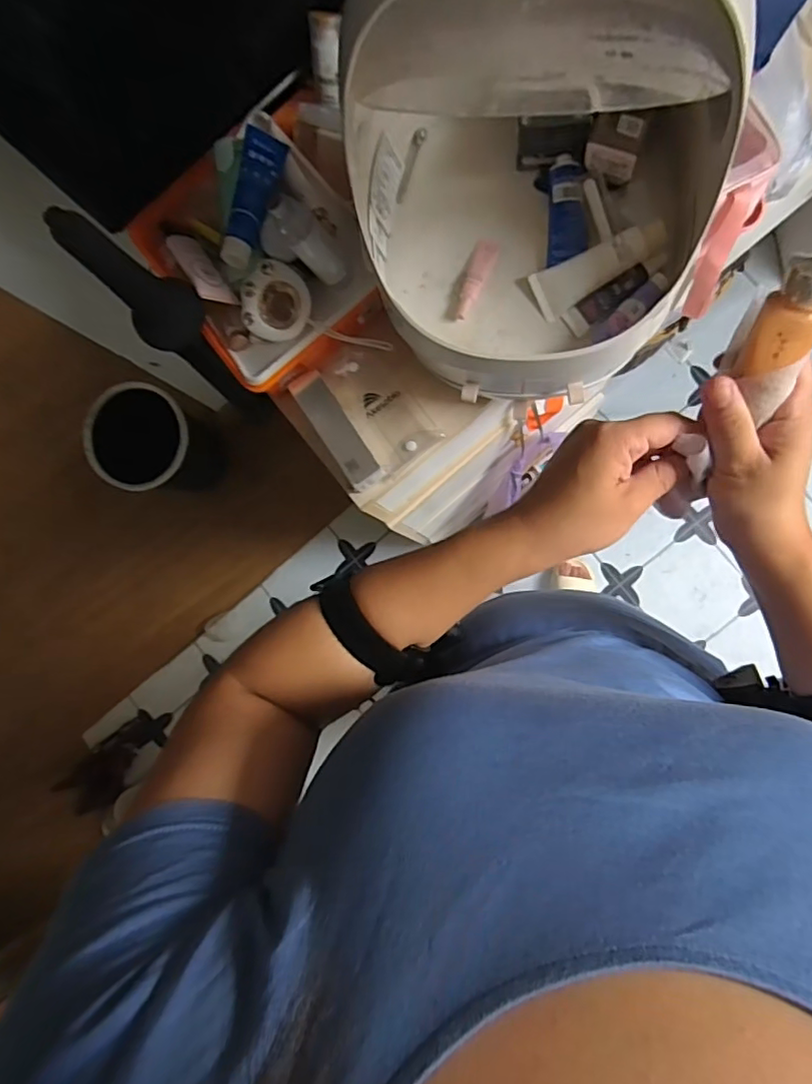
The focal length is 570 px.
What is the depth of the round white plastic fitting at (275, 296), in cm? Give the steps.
Endpoints: (275, 260), (275, 343)
Physical size ≈ 8.9 cm
Size in the image = 343 - 260 = 83 px
Distance from the camera = focal length × physical size / size in the image = 570 × 8.9 / 83 = 61.1 cm
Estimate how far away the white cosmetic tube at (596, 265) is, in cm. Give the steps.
Endpoints: (535, 301), (666, 239)
Physical size ≈ 13.5 cm
Size in the image = √((666 - 535)² + (301 - 239)²) = 145 px
Distance from the camera = focal length × physical size / size in the image = 570 × 13.5 / 145 = 53.1 cm
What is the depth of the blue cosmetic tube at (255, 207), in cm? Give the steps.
Endpoints: (267, 132), (240, 274)
Physical size ≈ 15.3 cm
Size in the image = √((267 - 240)² + (274 - 132)²) = 145 px
Distance from the camera = focal length × physical size / size in the image = 570 × 15.3 / 145 = 60.1 cm
